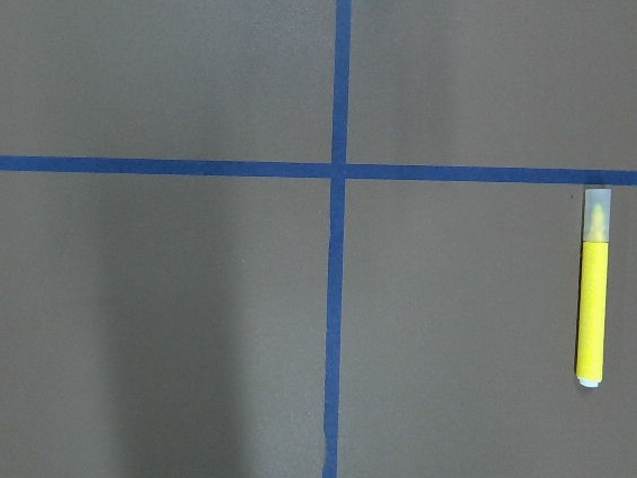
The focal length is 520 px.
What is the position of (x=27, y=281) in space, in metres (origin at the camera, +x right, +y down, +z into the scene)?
(-0.200, 0.029, 0.351)

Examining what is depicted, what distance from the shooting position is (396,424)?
0.363 meters

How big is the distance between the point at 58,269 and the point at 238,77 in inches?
7.07

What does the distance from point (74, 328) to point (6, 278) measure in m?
0.058

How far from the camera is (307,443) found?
36.1 cm

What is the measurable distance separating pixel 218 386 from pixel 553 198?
0.869 ft

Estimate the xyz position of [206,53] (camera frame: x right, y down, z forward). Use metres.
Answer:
(-0.075, -0.124, 0.348)

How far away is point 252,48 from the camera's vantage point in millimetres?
348

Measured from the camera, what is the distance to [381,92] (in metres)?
0.352

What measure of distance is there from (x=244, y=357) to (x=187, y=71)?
0.198 meters

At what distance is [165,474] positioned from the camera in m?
0.359

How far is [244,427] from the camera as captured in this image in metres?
0.360

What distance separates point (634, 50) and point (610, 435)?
26.8 cm

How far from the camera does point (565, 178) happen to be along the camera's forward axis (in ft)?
1.177

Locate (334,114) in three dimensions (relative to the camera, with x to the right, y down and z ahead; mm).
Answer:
(11, -84, 352)

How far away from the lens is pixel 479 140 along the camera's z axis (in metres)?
0.356

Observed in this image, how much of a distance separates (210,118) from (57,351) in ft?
0.630

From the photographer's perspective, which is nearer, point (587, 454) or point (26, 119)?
point (26, 119)

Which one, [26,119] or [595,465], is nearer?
[26,119]

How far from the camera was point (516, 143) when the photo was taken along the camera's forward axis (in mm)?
357
